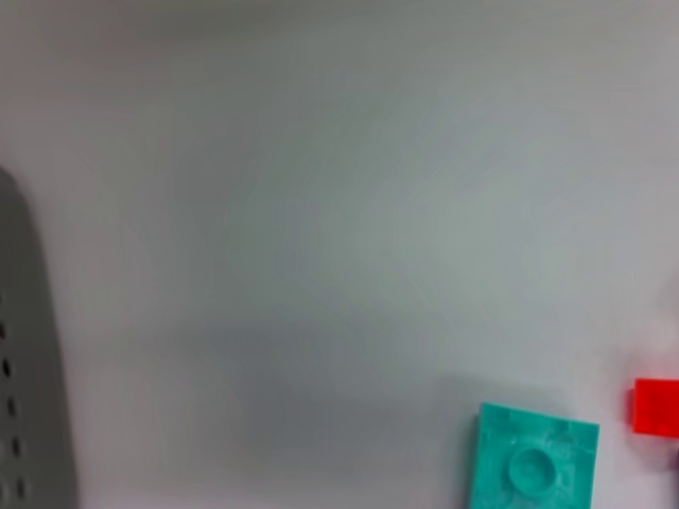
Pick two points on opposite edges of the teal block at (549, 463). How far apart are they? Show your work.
Physical size ≈ 3.1 cm
Edge pixels: (477, 455), (594, 468)
Apparent size = √((594 - 477)² + (468 - 455)²) = 118 px
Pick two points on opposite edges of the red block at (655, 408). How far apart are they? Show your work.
Physical size ≈ 1.5 cm
Edge pixels: (655, 380), (655, 435)
Apparent size = 435 - 380 = 55 px
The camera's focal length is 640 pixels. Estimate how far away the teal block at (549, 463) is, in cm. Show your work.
Depth = focal length × physical size / apparent size = 640 × 3.1 / 118 = 16.8 cm
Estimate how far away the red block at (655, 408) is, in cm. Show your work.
Depth = focal length × physical size / apparent size = 640 × 1.5 / 55 = 17.5 cm
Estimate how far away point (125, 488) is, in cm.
19.5
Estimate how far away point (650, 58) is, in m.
0.213
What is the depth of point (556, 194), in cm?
20.5
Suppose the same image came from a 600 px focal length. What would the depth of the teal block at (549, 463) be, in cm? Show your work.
Depth = focal length × physical size / apparent size = 600 × 3.1 / 118 = 15.8 cm
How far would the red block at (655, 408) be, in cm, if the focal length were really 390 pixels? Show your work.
Depth = focal length × physical size / apparent size = 390 × 1.5 / 55 = 10.6 cm
